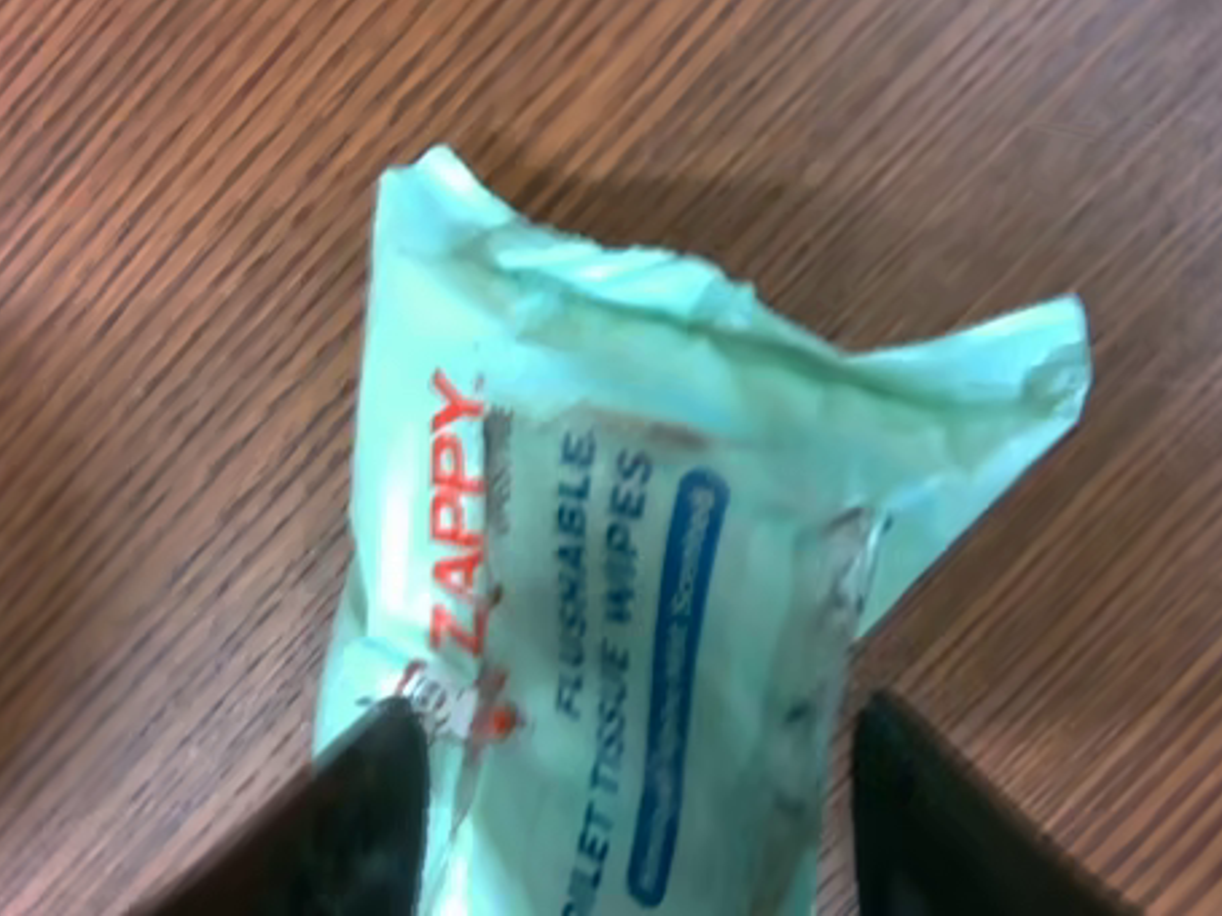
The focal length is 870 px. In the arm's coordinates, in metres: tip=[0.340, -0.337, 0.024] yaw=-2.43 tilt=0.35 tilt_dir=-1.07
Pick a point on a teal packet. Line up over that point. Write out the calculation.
Teal packet: at (664, 487)
Where the gripper would land: (637, 742)
Gap right in the picture ≈ 0.001 m
Gap up in the picture ≈ 0.031 m
Picture right, in the arm's axes = (cos(yaw), sin(yaw)) = (cos(-2.43), sin(-2.43)) = (-0.757, -0.653)
Picture up, in the arm's axes = (-sin(yaw), cos(yaw)) = (0.653, -0.757)
Move = gap right × picture right + gap up × picture up = 0.001 × (-0.757, -0.653) + 0.031 × (0.653, -0.757) = (0.019, -0.024) m
Target = tip + move = (0.340, -0.337) + (0.019, -0.024) = (0.359, -0.361) m
Length of the move = √(0.019² + (-0.024)²) = 0.031 m
Lined up to begin with (within 0.02 m)? 0.031 ≥ 0.02, so no
